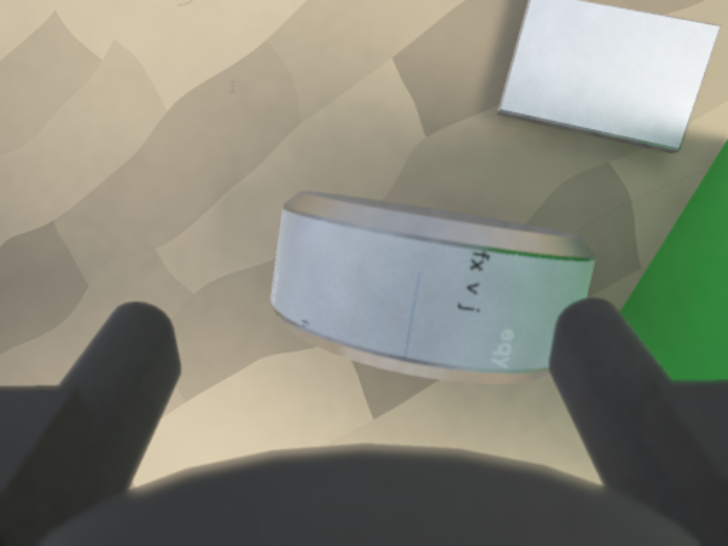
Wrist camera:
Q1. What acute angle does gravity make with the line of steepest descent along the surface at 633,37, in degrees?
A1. 90

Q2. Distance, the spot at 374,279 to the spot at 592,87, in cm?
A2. 10.7

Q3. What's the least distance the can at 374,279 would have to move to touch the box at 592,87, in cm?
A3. 3.3

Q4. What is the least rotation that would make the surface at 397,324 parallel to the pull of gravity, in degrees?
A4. 90

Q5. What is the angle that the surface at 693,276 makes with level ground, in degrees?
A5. 90

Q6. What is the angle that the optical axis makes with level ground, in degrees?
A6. 77

